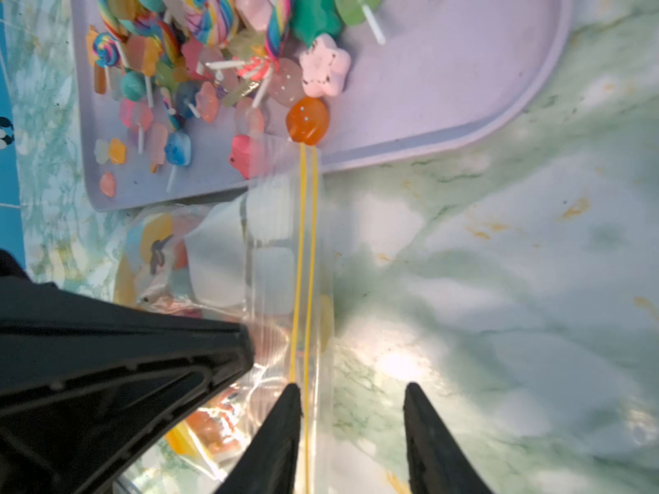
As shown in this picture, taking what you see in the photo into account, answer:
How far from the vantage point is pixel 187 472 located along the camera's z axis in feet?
0.759

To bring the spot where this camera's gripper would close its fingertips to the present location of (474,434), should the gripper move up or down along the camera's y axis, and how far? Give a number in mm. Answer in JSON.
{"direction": "down", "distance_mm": 21}

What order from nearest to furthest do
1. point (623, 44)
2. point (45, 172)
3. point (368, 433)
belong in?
point (623, 44), point (368, 433), point (45, 172)

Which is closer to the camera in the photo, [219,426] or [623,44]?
[623,44]

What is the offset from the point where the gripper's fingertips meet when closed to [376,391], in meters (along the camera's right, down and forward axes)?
(0.017, 0.015, 0.036)

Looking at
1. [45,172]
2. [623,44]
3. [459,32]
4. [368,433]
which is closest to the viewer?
[623,44]

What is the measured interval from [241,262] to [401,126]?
0.289 ft

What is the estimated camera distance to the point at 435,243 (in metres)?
0.112

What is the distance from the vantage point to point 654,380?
78 mm

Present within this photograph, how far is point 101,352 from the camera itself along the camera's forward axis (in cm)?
8.3

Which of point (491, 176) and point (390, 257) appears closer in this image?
point (491, 176)

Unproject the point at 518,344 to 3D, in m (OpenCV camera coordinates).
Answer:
(0.069, 0.033, 0.098)

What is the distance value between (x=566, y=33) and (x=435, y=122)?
43 millimetres

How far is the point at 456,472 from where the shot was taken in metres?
0.060

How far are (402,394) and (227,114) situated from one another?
0.179 meters

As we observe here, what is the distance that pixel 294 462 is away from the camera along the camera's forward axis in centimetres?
8.8

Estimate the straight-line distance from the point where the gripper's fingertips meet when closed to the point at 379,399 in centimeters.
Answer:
4.4

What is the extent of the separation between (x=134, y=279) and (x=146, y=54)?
0.134m

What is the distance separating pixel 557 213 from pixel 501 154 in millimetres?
27

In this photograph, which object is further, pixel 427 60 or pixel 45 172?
pixel 45 172

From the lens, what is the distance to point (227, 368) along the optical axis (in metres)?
0.103

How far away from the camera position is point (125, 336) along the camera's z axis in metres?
0.088

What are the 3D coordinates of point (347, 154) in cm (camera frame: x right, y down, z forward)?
(0.9, -4.0, 12.7)

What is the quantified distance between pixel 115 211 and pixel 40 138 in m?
0.257

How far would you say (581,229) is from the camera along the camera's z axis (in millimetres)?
86

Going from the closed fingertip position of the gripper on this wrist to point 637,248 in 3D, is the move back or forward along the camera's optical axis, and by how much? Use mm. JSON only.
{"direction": "back", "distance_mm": 17}

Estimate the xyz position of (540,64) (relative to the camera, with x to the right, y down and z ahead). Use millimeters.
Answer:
(69, -56, 86)
